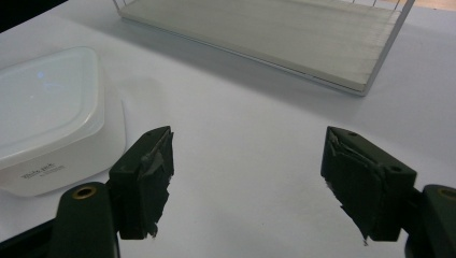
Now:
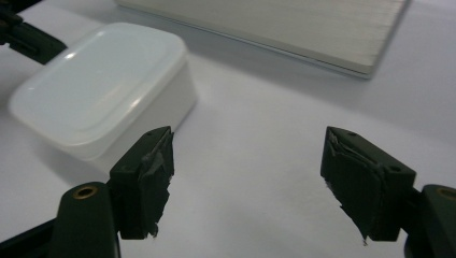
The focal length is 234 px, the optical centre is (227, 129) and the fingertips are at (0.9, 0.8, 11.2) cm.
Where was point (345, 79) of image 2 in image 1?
[339, 94]
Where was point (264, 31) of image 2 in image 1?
[261, 47]
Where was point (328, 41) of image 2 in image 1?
[324, 59]
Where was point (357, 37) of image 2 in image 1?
[352, 56]
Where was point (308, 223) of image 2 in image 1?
[307, 228]
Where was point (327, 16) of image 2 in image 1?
[322, 35]
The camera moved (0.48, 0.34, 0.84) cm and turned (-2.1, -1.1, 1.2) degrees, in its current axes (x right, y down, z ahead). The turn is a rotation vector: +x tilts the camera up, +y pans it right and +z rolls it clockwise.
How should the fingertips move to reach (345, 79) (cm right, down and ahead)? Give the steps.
Match in image 1: (339, 94)
Lens distortion: small
Corrected for the turn = (339, 94) rotated by (2.1, 1.1, -1.2) degrees = (344, 82)
Disparity in y = 82 - 79 = 3 px, too small to triangulate
Depth ≈ 22.6 cm
Right of the camera ≈ 11.6 cm
Down from the camera ≈ -4.9 cm
Offset = (right, down, depth) - fingertips = (11.6, -4.9, 22.6) - (0.9, 0.8, 11.2) = (10.7, -5.7, 11.4) cm
Between the fingers? no
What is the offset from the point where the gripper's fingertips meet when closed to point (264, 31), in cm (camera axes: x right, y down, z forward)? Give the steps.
Match in image 1: (261, 47)
Lens distortion: small
Corrected for the turn = (261, 47) rotated by (2.1, 1.1, -1.2) degrees = (264, 36)
Disparity in y = 36 - 31 = 5 px, too small to triangulate
Depth ≈ 26.5 cm
Right of the camera = (x - centre x) · depth / focal length = (264 - 227) · 26.5 / 234 = 4.2 cm
Down from the camera = (y - centre y) · depth / focal length = (31 - 129) · 26.5 / 234 = -11.1 cm
Offset = (right, down, depth) - fingertips = (4.2, -11.1, 26.5) - (0.9, 0.8, 11.2) = (3.3, -11.9, 15.3) cm
Between the fingers? no
